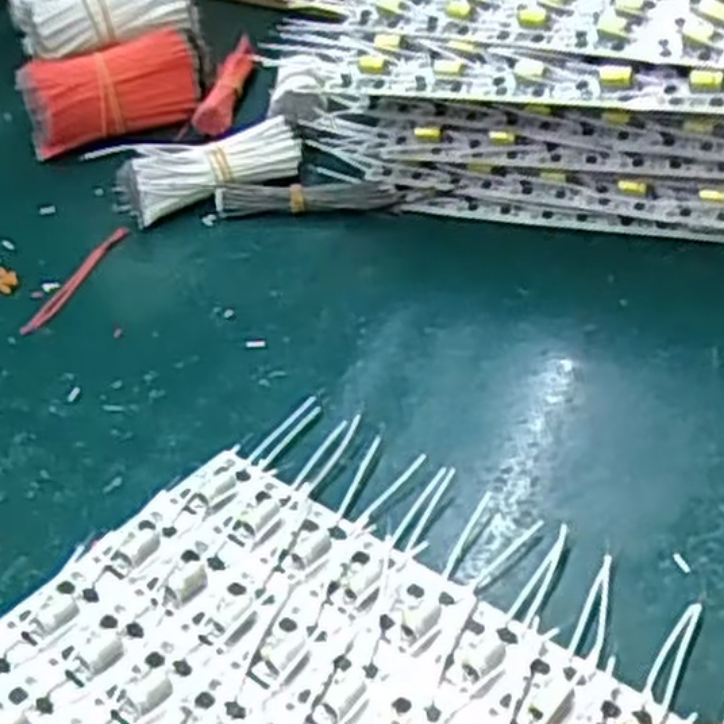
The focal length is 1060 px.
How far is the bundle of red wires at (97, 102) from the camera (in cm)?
57.8
